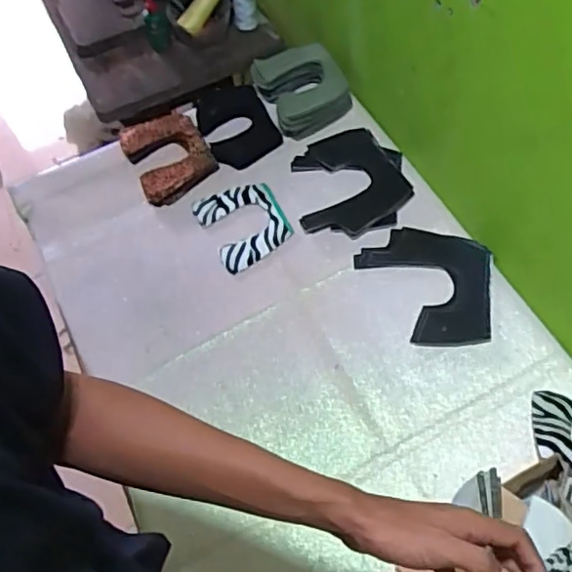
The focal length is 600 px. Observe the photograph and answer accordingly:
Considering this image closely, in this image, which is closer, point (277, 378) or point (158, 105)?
point (277, 378)

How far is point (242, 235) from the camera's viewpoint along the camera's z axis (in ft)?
3.069

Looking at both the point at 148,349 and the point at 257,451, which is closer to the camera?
the point at 257,451

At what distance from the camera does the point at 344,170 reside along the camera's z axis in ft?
3.255

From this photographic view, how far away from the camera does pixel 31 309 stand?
41.5 centimetres

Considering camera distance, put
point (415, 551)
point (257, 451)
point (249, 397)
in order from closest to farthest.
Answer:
1. point (415, 551)
2. point (257, 451)
3. point (249, 397)

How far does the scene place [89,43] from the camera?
116.4cm

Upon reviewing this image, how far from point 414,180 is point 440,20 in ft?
0.842

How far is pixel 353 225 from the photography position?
0.928 meters

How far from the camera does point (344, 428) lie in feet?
2.589

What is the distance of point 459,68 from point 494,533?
603 millimetres

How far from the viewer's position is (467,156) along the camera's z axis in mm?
904

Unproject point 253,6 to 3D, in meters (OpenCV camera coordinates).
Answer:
(-0.060, -0.514, 1.109)

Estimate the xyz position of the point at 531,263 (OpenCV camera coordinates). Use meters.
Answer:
(0.347, -0.032, 0.855)

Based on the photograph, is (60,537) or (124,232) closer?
(60,537)

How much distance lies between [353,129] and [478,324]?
393 mm

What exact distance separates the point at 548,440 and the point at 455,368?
0.486 feet

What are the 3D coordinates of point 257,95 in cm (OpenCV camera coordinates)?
(-5.0, -33.0, 104.4)

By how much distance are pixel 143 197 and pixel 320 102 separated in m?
0.333

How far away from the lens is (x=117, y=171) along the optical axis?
3.267ft

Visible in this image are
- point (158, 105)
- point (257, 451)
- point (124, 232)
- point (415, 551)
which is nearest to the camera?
point (415, 551)

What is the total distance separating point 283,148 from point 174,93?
25.0 cm

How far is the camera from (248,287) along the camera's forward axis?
896 millimetres
